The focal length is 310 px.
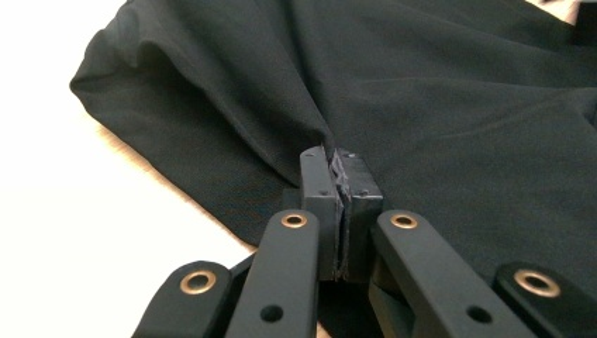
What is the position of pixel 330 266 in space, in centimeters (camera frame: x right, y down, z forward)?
(0.9, 2.8, 8.6)

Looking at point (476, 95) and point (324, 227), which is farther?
point (476, 95)

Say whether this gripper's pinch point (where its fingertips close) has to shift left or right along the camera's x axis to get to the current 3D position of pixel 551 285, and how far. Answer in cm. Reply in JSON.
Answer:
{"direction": "right", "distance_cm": 3.7}

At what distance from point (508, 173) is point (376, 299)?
0.141m

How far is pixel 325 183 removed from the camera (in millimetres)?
91

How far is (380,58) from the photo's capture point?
0.722 feet

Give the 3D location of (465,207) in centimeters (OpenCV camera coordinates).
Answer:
(8.7, 2.0, 16.0)

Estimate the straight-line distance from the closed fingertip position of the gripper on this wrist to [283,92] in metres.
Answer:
0.062

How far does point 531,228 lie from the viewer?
0.153 meters

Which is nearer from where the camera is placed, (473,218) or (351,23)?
(473,218)

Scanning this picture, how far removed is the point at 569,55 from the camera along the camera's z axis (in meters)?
0.237

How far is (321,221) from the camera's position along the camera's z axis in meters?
0.085

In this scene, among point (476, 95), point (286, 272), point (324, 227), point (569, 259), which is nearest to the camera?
point (286, 272)

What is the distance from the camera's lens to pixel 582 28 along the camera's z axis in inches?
9.38

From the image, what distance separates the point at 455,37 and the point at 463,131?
0.291 feet

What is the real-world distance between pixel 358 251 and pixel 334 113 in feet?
0.365

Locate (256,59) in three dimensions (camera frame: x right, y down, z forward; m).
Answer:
(-0.022, -0.058, 0.163)

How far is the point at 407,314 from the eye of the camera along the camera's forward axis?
7.1 cm

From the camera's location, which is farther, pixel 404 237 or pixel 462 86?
pixel 462 86

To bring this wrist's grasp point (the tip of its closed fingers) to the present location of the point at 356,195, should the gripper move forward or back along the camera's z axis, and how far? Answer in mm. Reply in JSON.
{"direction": "back", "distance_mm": 28}

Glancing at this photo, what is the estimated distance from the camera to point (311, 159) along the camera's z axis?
0.364ft

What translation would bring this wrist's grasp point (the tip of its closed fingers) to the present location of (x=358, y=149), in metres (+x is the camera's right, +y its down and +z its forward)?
(0.024, -0.013, 0.061)

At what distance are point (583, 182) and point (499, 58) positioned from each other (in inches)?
4.16

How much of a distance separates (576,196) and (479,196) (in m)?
0.055

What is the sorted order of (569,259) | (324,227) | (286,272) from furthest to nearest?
(569,259) → (324,227) → (286,272)

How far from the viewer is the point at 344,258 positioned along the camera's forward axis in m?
0.088

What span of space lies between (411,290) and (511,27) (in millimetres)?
289
